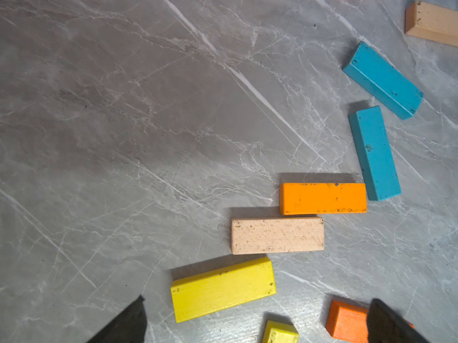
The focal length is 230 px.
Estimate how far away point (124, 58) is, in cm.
20.3
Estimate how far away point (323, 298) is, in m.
0.229
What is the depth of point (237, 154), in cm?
21.9
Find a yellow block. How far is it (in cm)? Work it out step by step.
Position in the image: (215, 291)
Edge pixels: (172, 302), (273, 276)
Apparent size = sqrt((273 - 172)^2 + (302 - 276)^2) = 104 px
Actual size ≈ 8.7 cm
Depth = focal length * actual size / apparent size = 230 * 8.7 / 104 = 19.2 cm
